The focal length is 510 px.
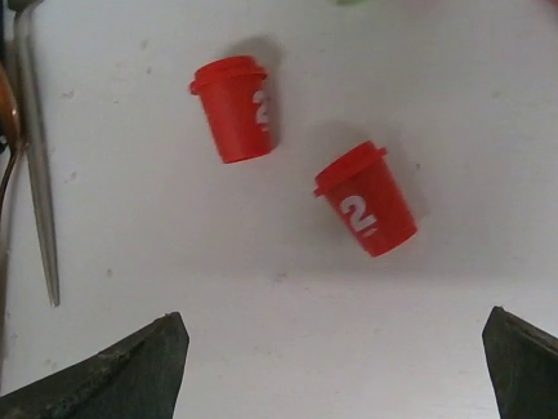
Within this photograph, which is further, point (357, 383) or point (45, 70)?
point (45, 70)

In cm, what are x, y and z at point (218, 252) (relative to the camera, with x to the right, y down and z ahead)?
(-3.1, 2.2, 26.0)

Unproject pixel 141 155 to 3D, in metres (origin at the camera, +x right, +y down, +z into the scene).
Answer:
(-0.073, -0.029, 0.277)

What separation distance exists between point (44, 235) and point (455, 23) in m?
0.241

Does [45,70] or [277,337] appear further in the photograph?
[45,70]

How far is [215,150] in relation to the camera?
26.3 cm

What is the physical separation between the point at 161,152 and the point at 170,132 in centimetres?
1.2

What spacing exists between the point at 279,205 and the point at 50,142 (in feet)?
0.467

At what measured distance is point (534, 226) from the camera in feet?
0.695

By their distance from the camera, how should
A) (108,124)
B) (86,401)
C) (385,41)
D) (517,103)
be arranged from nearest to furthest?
1. (86,401)
2. (517,103)
3. (385,41)
4. (108,124)

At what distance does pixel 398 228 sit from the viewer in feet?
0.688

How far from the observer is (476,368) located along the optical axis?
0.217 meters

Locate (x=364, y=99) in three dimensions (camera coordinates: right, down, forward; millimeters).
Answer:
(40, -51, 239)

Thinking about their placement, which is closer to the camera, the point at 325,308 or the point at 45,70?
the point at 325,308

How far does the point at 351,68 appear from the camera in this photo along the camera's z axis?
24.2cm

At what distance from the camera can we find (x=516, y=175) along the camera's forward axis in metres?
0.215

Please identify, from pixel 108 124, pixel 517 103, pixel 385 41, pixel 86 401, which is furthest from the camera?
pixel 108 124

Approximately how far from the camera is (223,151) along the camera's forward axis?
23.8 centimetres

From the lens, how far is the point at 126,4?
28.3 centimetres

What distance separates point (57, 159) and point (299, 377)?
0.598ft

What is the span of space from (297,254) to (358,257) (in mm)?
31

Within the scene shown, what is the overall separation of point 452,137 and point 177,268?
0.499 feet

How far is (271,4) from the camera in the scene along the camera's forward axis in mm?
256
